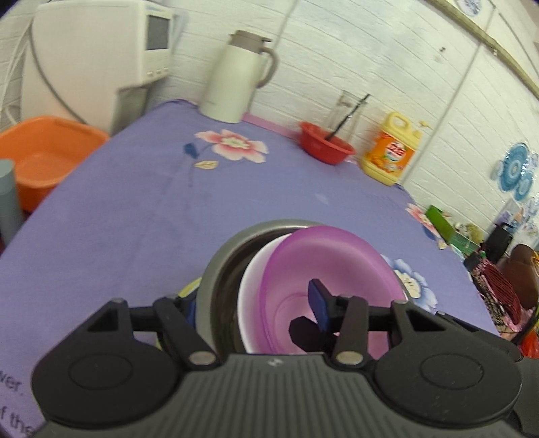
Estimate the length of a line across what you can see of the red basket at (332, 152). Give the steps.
True size ~ 13.9 cm
Edge pixels: (301, 133), (345, 158)
Size in pixels = sqrt((345 - 301)**2 + (158 - 133)**2) = 51 px
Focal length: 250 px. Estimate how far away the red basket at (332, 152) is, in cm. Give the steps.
Distance from the camera = focal length * true size / size in pixels = 250 * 13.9 / 51 = 68.1 cm
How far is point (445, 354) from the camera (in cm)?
5.2
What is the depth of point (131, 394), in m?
0.04
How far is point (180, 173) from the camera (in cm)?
34.9
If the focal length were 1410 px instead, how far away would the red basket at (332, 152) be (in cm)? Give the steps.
Distance from the camera = focal length * true size / size in pixels = 1410 * 13.9 / 51 = 384.3 cm
